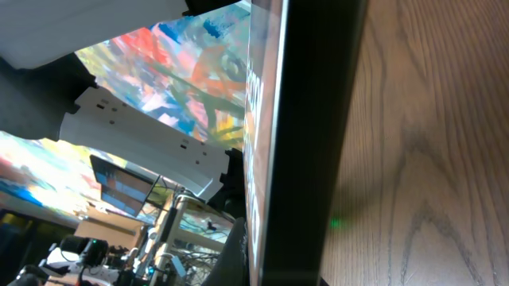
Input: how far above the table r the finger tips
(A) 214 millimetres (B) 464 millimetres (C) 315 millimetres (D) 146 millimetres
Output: (A) 214 millimetres
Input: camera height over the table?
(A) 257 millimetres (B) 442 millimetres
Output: (A) 257 millimetres
